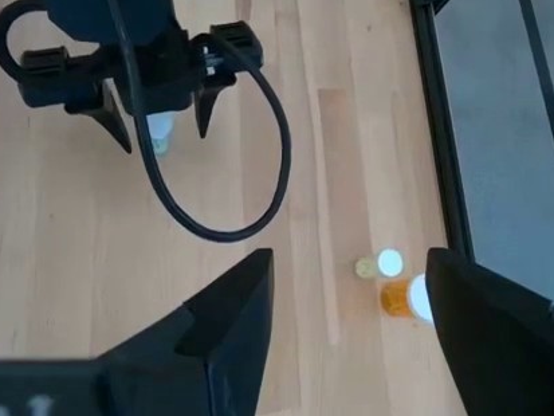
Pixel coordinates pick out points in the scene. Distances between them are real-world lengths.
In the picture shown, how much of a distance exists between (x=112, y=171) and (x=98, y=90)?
104 millimetres

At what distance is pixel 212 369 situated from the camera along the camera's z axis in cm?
6.4

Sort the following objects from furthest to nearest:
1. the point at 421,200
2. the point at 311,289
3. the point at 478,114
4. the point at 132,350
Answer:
the point at 478,114, the point at 421,200, the point at 311,289, the point at 132,350

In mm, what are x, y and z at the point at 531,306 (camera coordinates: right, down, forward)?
(44, 17, 72)

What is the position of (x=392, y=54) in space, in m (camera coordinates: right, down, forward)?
(0.150, -0.200, 0.552)

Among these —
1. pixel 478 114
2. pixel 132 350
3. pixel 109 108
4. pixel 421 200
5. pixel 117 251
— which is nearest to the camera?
pixel 132 350

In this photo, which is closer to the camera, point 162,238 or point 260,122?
point 162,238

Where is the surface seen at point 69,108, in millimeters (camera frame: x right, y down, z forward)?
(-157, -76, 335)

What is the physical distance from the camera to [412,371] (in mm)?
462

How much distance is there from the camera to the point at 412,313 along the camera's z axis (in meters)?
0.414

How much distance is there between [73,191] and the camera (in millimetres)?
416

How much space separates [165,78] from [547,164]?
5.969 feet

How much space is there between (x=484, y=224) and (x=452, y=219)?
3.811ft

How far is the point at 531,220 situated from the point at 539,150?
0.310 meters

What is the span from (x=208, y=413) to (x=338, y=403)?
40.9cm

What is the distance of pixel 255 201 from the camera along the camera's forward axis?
45.9cm

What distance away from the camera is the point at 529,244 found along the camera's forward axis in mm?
1564

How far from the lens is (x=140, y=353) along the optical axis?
0.197ft

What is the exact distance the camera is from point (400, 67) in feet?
1.804

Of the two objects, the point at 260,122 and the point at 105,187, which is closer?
the point at 105,187

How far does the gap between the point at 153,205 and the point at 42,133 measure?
0.403 ft

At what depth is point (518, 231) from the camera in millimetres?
1563
